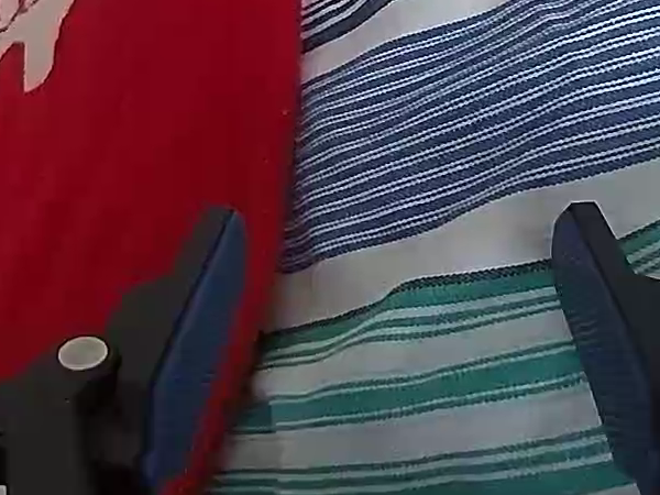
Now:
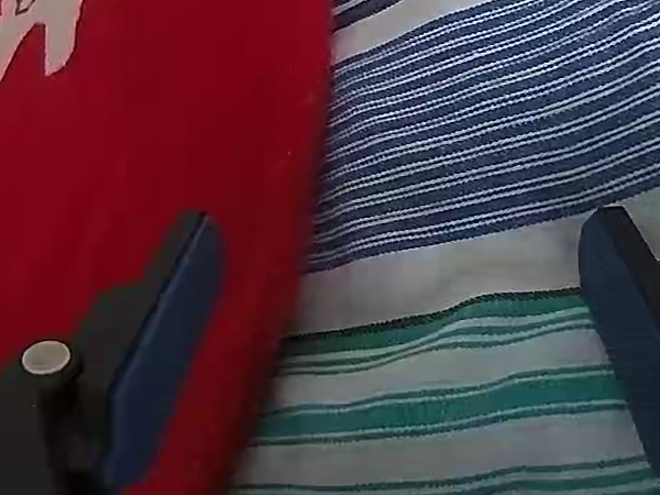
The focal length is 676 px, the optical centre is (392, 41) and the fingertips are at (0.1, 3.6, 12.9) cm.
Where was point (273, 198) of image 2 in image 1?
[254, 204]
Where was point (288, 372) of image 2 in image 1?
[265, 365]
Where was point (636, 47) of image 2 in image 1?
[566, 58]
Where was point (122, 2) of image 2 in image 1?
[100, 23]
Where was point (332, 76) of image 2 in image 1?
[301, 94]
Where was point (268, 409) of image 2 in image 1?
[248, 400]
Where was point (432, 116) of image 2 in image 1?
[385, 127]
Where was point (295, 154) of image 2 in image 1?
[271, 163]
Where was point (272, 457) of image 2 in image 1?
[248, 444]
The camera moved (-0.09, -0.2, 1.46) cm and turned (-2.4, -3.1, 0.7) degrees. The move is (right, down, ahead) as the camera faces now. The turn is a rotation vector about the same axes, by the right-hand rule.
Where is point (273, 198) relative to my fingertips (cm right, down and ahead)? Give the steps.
Match in image 1: (254, 204)
Lens distortion: small
Corrected for the turn = (254, 204) rotated by (2.4, 3.1, -0.7) degrees = (295, 174)
Shift in y = 174 - 198 = -24 px
Pixels from centre = 174 - 41 = 133 px
Depth = (focal length · move down - pixels from centre · move ahead) / shift = (676 · (-0.2) - 133 · 1.46) / (-24) = (-135.2 - 194.18) / (-24) = -329.38 / (-24) = 13.7 cm
Right of the camera = (x - centre x) · depth / focal length = (273 - 392) · 13.7 / 676 = -2.4 cm
Down from the camera = (y - centre y) · depth / focal length = (198 - 41) · 13.7 / 676 = 3.2 cm
From the fingertips = (right, down, depth) - fingertips = (-2.4, 3.2, 13.7) - (0.1, 3.6, 12.9) = (-2.5, -0.4, 0.8) cm
Between the fingers? maybe
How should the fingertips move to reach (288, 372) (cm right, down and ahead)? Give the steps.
Match in image 1: (265, 365)
Lens distortion: significant, but it mostly cancels in the depth
Corrected for the turn = (265, 365) rotated by (2.4, 3.1, -0.7) degrees = (308, 330)
Shift in y = 330 - 372 = -42 px
Pixels from centre = 330 - 41 = 289 px
Depth = (focal length · move down - pixels from centre · move ahead) / shift = (676 · (-0.2) - 289 · 1.46) / (-42) = (-135.2 - 421.94) / (-42) = -557.14 / (-42) = 13.3 cm
Right of the camera ≈ -2.3 cm
Down from the camera ≈ 7.2 cm
From the fingertips = (right, down, depth) - fingertips = (-2.3, 7.2, 13.3) - (0.1, 3.6, 12.9) = (-2.4, 3.6, 0.4) cm
Between the fingers? no
